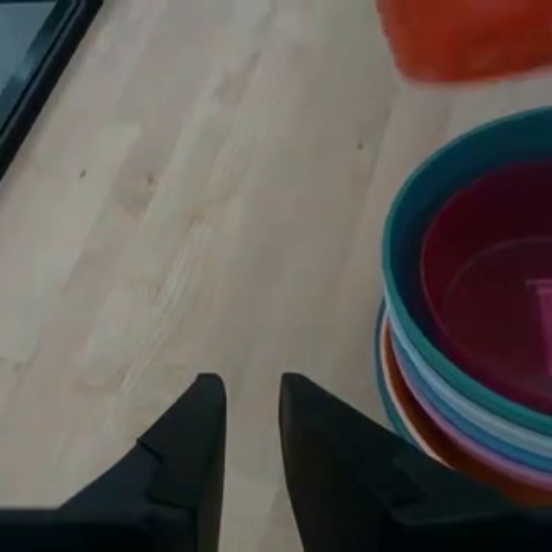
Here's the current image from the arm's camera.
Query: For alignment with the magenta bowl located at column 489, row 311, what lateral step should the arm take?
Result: 4.4 in right
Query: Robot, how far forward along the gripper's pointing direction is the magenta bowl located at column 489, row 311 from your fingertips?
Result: 4.9 in
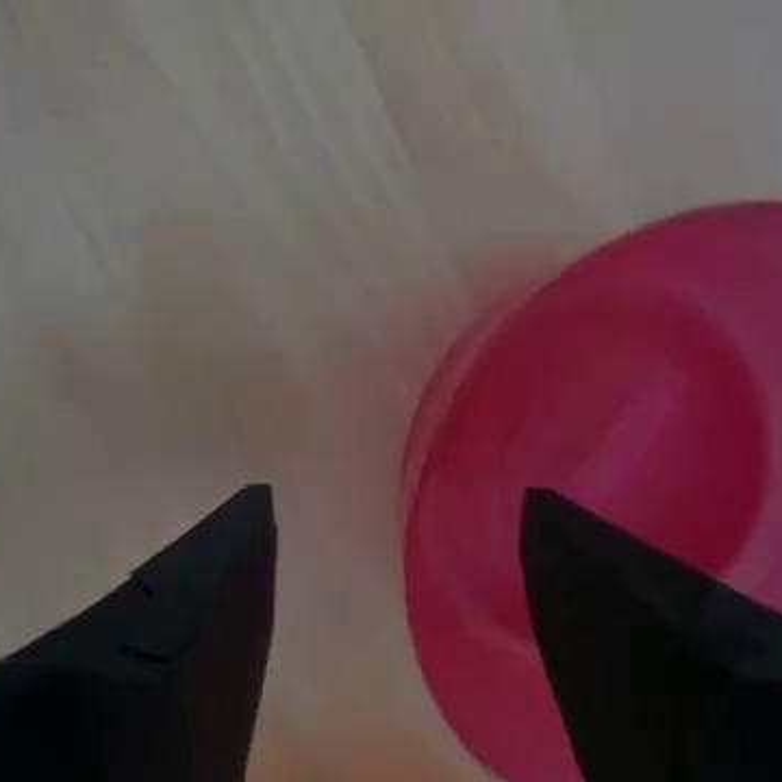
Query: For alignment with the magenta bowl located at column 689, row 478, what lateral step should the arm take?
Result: 3.1 in right
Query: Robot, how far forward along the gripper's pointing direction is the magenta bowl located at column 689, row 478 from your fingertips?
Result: 2.3 in
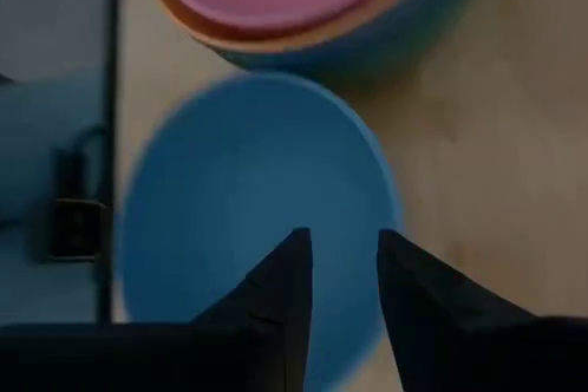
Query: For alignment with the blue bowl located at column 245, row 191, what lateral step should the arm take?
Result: 1.9 in left
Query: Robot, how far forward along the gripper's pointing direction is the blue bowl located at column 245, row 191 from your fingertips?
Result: 4.6 in
